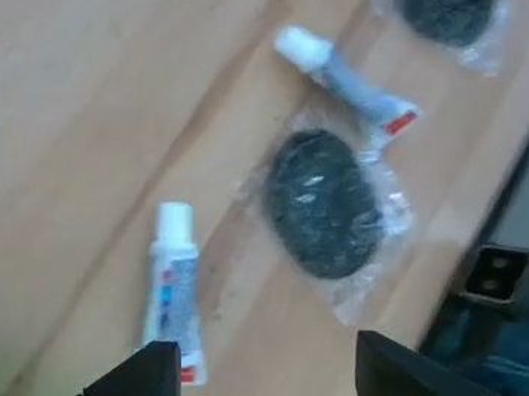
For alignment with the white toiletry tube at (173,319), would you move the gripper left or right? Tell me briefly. Confirmed: left.
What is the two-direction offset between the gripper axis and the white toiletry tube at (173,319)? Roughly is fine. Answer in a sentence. Move 1 inch left and 2 inches down.
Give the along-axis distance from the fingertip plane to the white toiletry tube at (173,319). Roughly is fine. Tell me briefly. Something like 5 inches.
